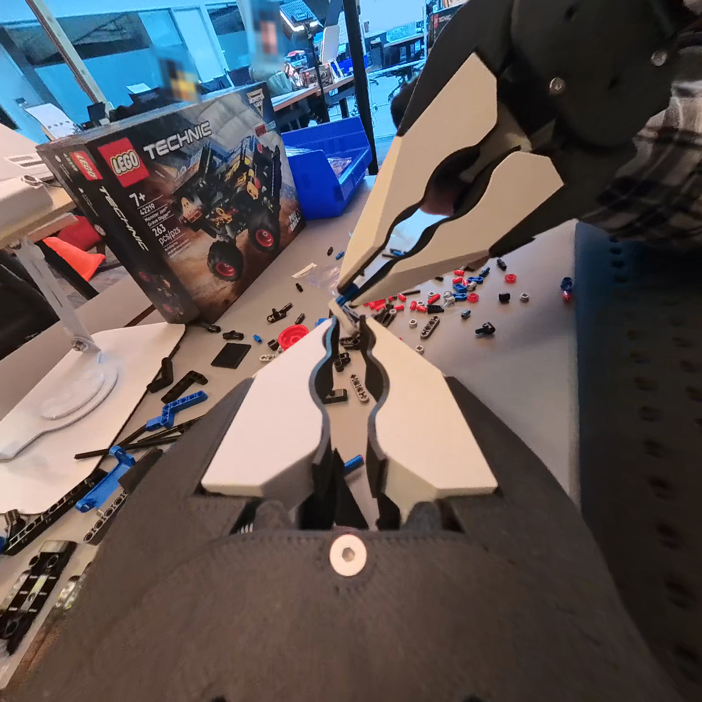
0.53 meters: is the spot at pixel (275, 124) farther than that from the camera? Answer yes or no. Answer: No.
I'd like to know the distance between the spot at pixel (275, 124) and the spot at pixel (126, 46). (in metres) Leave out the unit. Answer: 7.554
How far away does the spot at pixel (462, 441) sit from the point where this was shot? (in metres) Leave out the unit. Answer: 0.073
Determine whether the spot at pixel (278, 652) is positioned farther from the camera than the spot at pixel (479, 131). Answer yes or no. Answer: No.
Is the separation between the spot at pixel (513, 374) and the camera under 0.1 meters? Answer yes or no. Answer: No.
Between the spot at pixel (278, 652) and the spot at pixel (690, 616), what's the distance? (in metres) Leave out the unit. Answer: 0.169
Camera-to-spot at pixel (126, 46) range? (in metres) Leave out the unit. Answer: 4.939
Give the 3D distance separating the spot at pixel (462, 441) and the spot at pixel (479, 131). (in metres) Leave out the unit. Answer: 0.121
